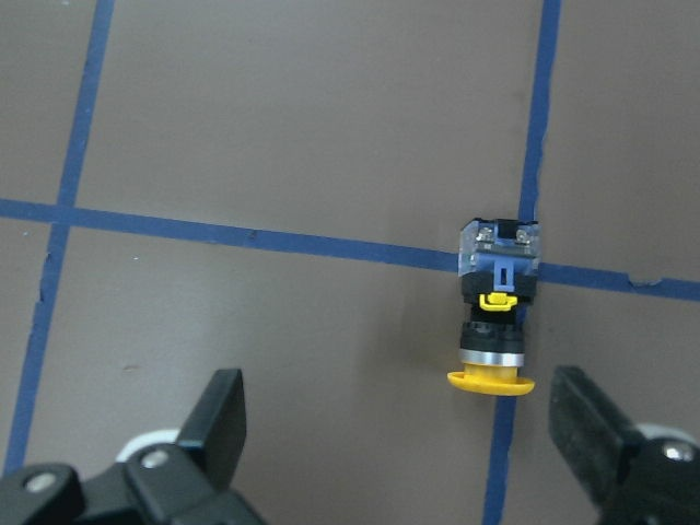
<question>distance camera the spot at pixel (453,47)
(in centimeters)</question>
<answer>27.0 centimeters</answer>
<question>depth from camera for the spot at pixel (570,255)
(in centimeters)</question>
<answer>26.1 centimeters</answer>
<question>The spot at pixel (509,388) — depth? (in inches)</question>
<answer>8.8 inches</answer>
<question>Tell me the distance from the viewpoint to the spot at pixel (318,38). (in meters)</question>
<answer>0.272 meters</answer>
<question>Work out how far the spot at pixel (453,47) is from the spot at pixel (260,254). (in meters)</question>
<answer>0.149 meters</answer>
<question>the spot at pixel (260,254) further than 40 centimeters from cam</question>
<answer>nope</answer>
